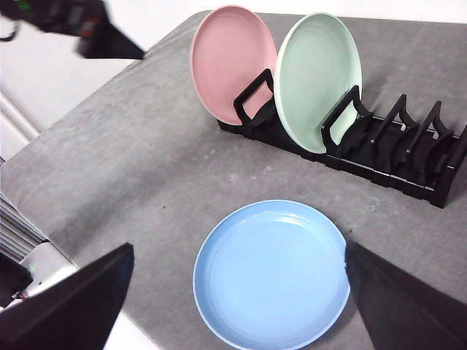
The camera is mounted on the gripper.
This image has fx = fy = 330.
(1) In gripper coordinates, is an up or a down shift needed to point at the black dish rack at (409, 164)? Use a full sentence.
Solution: In the gripper's own frame, the vertical direction toward the black dish rack at (409, 164) is down.
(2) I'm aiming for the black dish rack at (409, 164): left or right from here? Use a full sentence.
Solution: Relative to the end effector, the black dish rack at (409, 164) falls on the right.
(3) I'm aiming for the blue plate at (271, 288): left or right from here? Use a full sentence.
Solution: Relative to the end effector, the blue plate at (271, 288) falls on the right.
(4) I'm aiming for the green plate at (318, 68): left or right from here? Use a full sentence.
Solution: Relative to the end effector, the green plate at (318, 68) falls on the right.
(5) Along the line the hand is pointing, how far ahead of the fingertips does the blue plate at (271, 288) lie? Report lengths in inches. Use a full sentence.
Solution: The blue plate at (271, 288) lies ahead of the gripper tips, along the gripper axis, by 8.9in.
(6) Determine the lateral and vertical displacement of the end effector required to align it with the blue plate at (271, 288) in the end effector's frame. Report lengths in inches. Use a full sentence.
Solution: Aligning the claw with the blue plate at (271, 288) in the gripper frame takes 1.6in right and 8.2in down.
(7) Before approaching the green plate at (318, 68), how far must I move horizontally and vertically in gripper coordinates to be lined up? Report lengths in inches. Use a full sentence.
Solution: The sideways and vertical offset from the gripper's axis to the green plate at (318, 68) is 4.7in right and 1.6in up.
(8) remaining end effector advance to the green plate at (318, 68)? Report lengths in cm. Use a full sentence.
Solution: The remaining forward travel before the fingers are even with the green plate at (318, 68) is 41.7cm.
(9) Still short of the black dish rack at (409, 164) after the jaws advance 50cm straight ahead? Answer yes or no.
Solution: no
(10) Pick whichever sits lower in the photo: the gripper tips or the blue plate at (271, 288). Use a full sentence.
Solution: In the photo, the blue plate at (271, 288) appears lower than the gripper tips.
